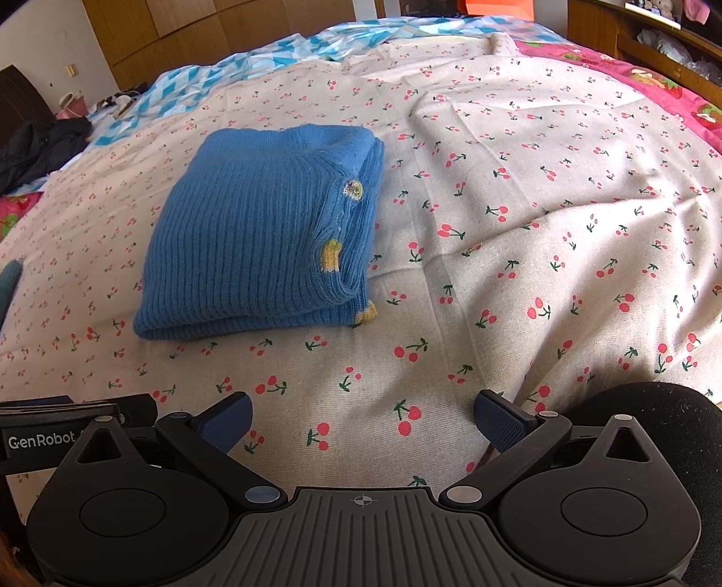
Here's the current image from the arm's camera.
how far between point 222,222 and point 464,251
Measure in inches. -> 5.9 inches
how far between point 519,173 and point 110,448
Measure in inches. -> 10.9 inches
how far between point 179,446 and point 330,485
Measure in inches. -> 3.6 inches
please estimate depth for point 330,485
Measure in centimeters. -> 13.7 centimeters
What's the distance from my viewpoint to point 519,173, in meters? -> 0.226 meters
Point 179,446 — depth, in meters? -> 0.067 meters
